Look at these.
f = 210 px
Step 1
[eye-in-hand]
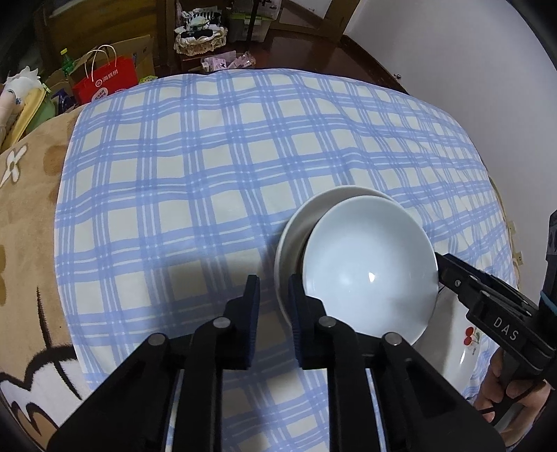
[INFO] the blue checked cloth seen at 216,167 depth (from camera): 20.1 centimetres.
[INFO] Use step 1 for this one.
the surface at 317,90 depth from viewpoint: 26.1 centimetres.
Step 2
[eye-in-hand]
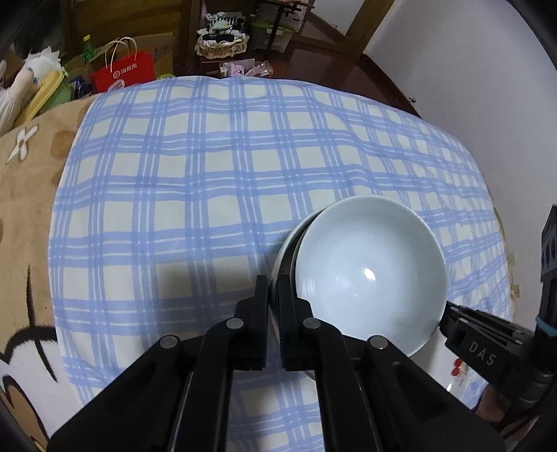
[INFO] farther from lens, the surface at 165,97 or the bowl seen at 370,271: The surface at 165,97.
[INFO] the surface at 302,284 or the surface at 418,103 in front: The surface at 302,284.
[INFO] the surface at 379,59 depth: 133.9 centimetres.
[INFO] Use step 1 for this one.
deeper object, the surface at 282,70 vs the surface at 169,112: The surface at 282,70.
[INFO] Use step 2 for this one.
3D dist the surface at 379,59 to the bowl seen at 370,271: 214.6 centimetres.
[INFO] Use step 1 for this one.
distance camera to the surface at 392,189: 22.9 centimetres.
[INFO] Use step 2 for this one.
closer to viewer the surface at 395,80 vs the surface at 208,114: The surface at 208,114.
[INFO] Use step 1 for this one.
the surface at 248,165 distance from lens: 20.9 centimetres.
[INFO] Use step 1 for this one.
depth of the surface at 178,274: 15.9 centimetres.
